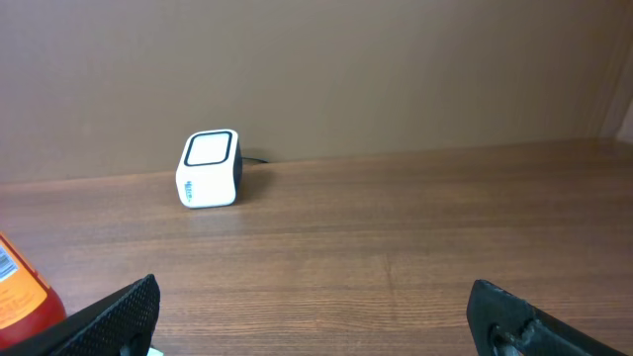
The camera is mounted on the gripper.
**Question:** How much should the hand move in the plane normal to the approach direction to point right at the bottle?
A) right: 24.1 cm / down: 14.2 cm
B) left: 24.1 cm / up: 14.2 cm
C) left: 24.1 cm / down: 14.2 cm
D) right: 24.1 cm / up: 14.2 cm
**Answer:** C

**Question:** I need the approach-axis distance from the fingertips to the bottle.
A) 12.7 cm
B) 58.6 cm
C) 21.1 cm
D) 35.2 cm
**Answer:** A

